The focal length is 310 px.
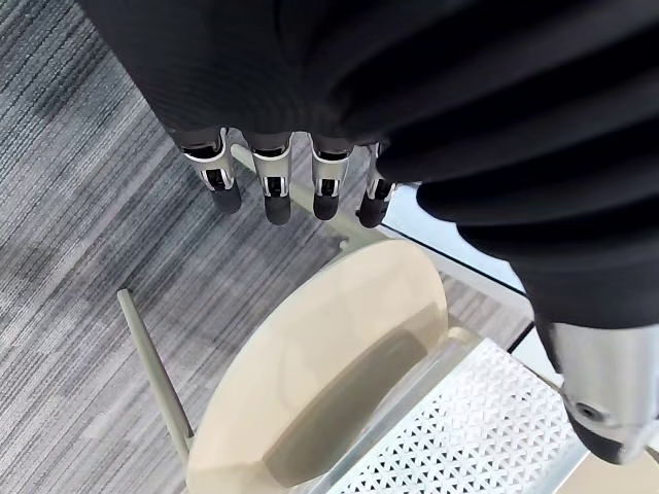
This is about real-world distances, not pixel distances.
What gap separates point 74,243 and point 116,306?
15.0 cm

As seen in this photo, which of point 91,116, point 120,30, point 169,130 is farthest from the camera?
point 91,116

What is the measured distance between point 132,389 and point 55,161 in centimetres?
53.3

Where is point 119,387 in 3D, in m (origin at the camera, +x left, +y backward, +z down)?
(0.499, -0.719, 0.299)

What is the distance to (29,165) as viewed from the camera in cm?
46.6

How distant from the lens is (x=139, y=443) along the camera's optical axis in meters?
0.84

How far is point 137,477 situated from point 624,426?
46.53 inches

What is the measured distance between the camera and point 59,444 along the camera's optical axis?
70.2 cm

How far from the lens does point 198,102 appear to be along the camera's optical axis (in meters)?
0.08

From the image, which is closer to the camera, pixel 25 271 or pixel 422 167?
pixel 422 167

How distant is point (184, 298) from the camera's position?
0.70 m

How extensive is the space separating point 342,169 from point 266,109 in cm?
7.7

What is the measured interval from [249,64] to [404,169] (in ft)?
0.13

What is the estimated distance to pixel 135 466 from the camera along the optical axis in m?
0.87

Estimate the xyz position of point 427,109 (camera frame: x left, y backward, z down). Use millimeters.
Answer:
(-17, -59, -28)

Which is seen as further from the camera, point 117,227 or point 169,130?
point 117,227

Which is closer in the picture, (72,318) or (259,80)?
(259,80)

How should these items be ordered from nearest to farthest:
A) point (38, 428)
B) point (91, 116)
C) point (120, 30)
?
point (120, 30) < point (91, 116) < point (38, 428)

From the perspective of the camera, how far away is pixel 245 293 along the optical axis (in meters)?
0.79

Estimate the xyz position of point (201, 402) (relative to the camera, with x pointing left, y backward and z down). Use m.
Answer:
(0.391, -0.900, 0.419)

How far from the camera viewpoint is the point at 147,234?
59.8 cm

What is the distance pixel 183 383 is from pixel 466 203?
932 millimetres

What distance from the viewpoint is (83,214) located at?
0.53 m
